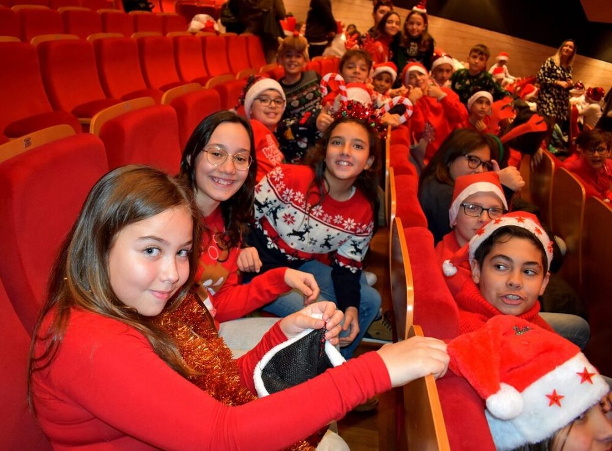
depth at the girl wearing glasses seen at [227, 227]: 213 cm
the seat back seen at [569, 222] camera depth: 290 cm
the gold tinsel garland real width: 11 cm
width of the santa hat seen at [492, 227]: 30 cm
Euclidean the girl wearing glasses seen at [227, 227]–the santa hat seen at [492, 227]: 76 cm
